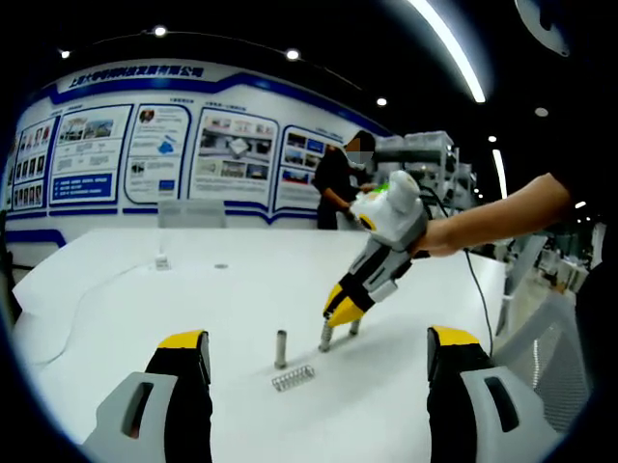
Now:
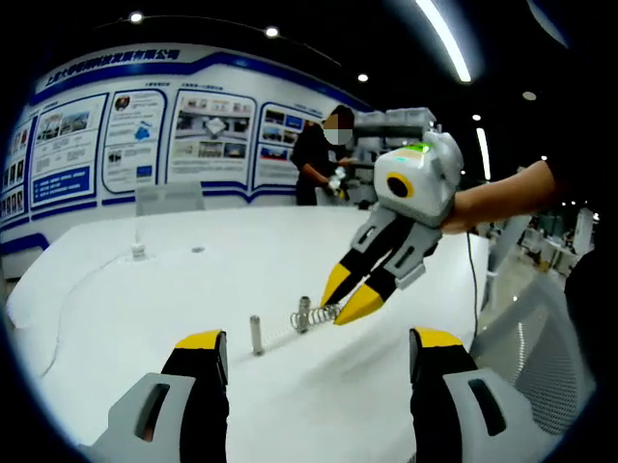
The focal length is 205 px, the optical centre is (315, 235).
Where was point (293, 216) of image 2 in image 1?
[313, 240]
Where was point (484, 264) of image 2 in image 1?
[500, 288]
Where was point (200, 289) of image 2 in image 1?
[223, 304]
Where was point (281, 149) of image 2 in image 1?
[303, 172]
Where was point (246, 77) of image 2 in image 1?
[269, 99]
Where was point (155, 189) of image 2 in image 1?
[178, 204]
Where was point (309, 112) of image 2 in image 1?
[330, 136]
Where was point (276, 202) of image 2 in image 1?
[297, 225]
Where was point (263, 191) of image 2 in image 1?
[284, 213]
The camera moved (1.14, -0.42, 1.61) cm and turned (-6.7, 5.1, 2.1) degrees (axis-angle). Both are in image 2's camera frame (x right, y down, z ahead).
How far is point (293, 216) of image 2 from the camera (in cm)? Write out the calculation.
In image 1: (313, 240)
Lens distortion: small
Corrected for the turn = (313, 240) rotated by (6.7, -5.1, -2.1) degrees = (294, 216)
Disparity in x = 294 − 293 = 1 px, too small to triangulate
Depth by eye ≈ 104.1 cm
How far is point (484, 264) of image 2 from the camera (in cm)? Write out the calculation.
In image 1: (500, 288)
Lens distortion: too large to triangulate
Depth by eye ≈ 60.6 cm
